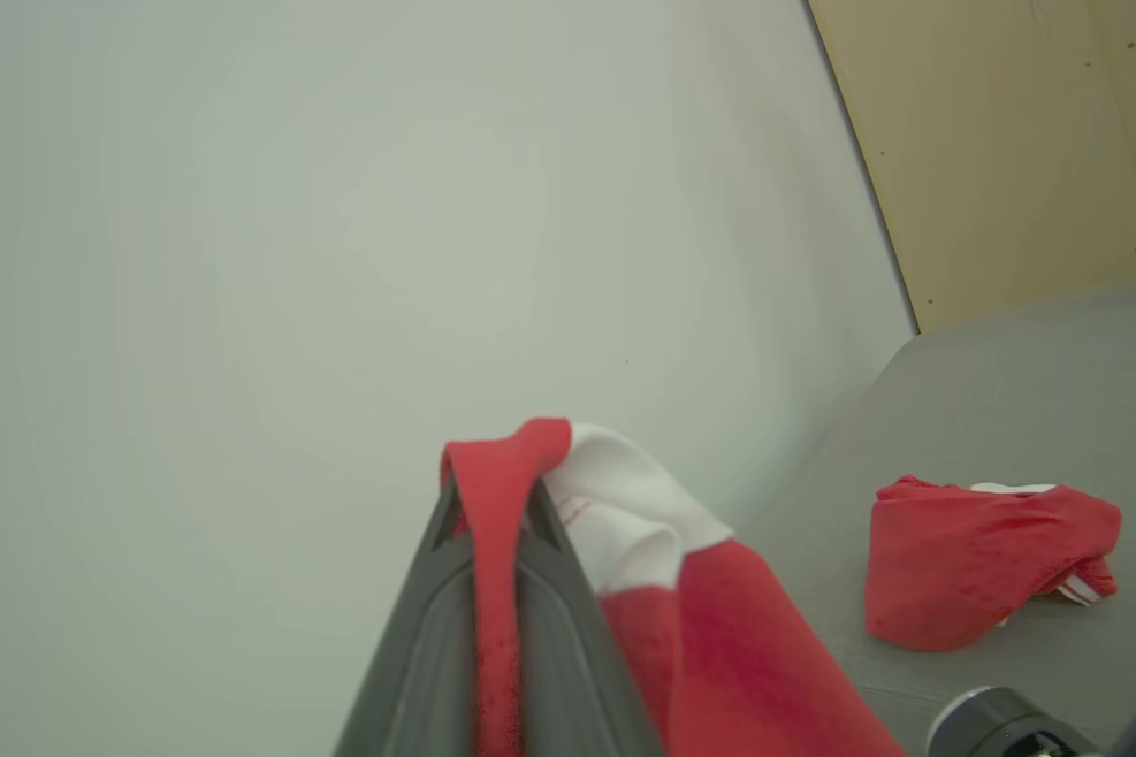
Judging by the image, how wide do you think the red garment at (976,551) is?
11.6 cm

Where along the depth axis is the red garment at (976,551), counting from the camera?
46.4 cm

